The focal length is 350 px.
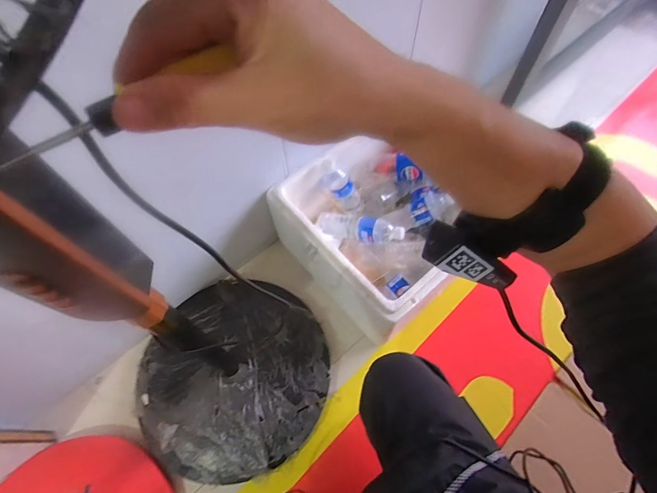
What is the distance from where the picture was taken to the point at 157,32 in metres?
0.134

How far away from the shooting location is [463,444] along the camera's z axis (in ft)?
1.669

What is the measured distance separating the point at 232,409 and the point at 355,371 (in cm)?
28.0

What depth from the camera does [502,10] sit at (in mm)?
1127

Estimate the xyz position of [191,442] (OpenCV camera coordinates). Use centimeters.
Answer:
(-28.5, 40.9, 73.4)

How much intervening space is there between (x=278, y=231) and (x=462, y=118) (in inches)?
32.32

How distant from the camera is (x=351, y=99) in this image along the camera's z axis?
0.485ft

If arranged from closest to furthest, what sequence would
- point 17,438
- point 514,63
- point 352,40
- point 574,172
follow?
1. point 352,40
2. point 574,172
3. point 17,438
4. point 514,63

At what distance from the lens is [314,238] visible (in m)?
0.752

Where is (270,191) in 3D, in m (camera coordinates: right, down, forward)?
(-0.137, -0.129, 0.826)

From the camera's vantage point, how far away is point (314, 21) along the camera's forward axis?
0.445 ft

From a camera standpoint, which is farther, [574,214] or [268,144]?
[268,144]

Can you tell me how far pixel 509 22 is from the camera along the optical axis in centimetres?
112.0

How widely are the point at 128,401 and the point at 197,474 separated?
23.4 cm

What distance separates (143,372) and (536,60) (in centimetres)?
148.4

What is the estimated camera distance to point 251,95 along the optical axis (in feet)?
0.460

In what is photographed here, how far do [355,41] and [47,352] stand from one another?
973mm

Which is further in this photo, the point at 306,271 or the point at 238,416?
the point at 306,271

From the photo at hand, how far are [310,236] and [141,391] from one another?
52.7cm

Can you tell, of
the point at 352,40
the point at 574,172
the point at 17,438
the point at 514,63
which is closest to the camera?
the point at 352,40

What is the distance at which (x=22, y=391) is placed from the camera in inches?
30.66

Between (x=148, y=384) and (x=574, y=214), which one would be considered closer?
(x=574, y=214)

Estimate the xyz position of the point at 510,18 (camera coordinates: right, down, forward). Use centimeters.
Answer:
(57.6, -72.3, 111.4)
